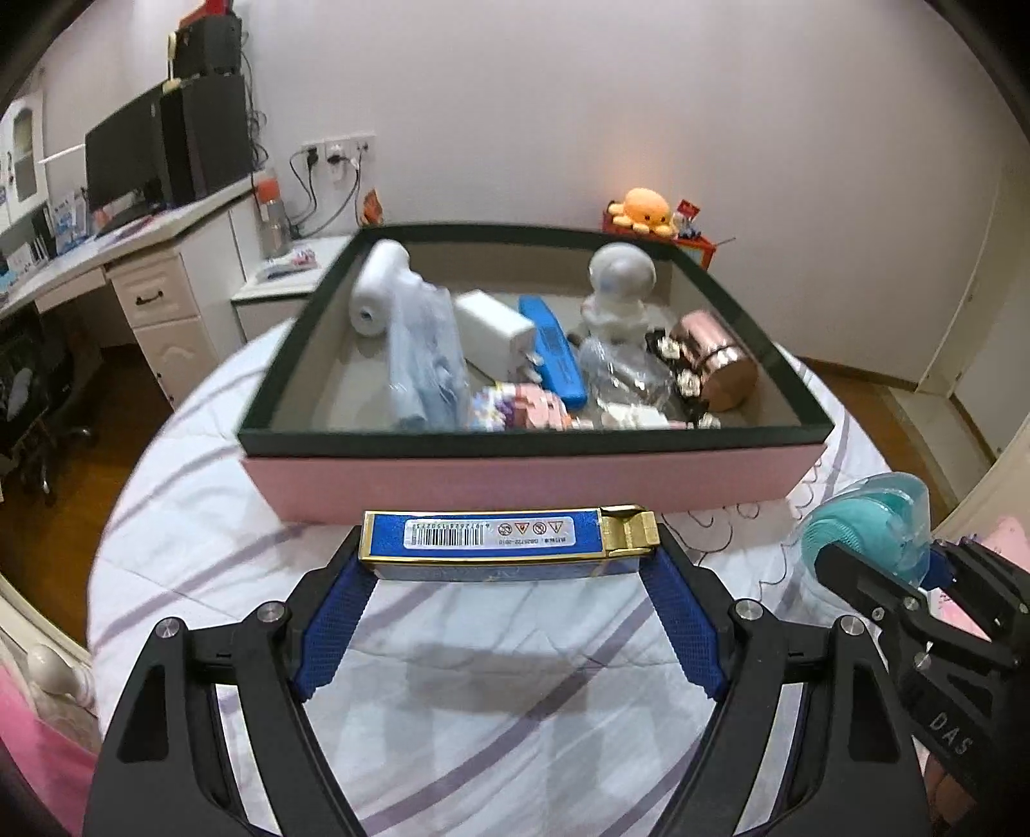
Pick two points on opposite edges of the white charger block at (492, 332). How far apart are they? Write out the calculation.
Physical size ~ 4.0 cm
Endpoints: (474, 365), (508, 307)
Size in the image = sqrt((508 - 474)**2 + (365 - 307)**2) = 67 px
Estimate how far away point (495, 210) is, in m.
1.138
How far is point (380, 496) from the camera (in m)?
0.154
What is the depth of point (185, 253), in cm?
64.5
